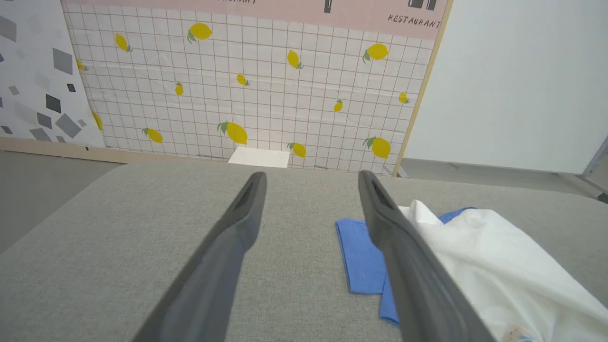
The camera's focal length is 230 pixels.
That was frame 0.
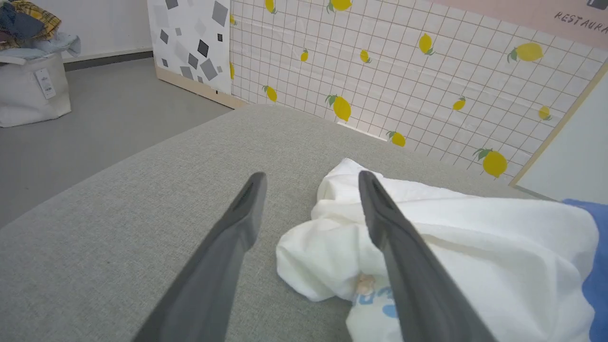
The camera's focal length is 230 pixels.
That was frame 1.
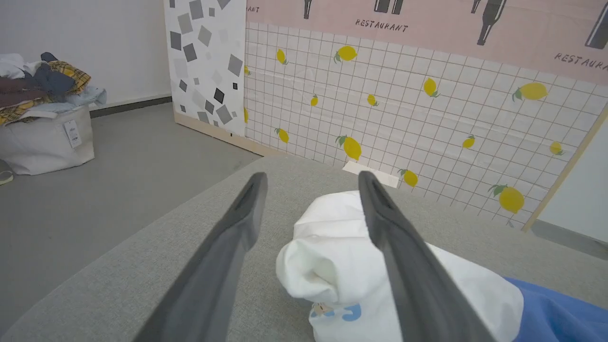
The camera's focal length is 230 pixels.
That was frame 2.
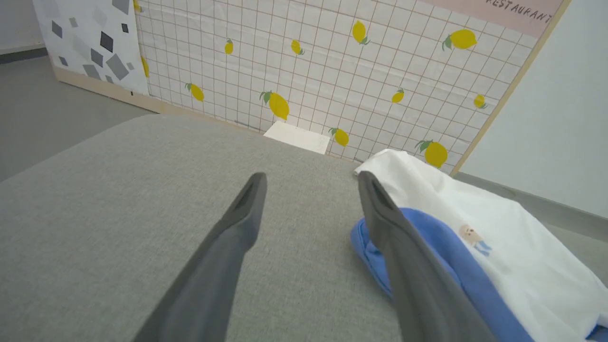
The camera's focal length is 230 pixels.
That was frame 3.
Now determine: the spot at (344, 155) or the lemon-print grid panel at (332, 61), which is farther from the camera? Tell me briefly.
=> Probably the spot at (344, 155).
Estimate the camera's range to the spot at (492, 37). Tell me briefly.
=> I'd say 62.3 centimetres.
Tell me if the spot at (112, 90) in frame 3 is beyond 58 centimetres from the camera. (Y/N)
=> Y
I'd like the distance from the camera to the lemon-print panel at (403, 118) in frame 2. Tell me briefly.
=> I'd estimate 87.4 centimetres.
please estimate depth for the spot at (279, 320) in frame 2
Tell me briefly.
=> Around 22.1 centimetres.
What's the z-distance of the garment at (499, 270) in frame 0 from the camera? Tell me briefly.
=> That's 20.7 centimetres.
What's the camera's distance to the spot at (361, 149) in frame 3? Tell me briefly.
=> I'd estimate 89.9 centimetres.
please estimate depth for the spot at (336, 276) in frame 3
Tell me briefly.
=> The spot at (336, 276) in frame 3 sits about 20.6 centimetres away.
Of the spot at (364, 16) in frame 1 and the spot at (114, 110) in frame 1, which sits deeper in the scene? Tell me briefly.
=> The spot at (114, 110) in frame 1 is deeper.
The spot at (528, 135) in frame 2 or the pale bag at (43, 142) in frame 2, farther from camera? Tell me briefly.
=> The pale bag at (43, 142) in frame 2 is further away.
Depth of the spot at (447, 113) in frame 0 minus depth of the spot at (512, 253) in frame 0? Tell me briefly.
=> I'd say 86.6 centimetres.
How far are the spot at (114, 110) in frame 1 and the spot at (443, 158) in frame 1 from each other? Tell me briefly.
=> My estimate is 149.5 centimetres.
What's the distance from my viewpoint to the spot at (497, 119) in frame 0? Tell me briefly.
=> Roughly 109.7 centimetres from the viewpoint.
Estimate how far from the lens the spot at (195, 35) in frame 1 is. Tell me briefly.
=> Somewhere near 112.9 centimetres.
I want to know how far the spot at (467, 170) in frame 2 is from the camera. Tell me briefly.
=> Depth: 83.9 centimetres.
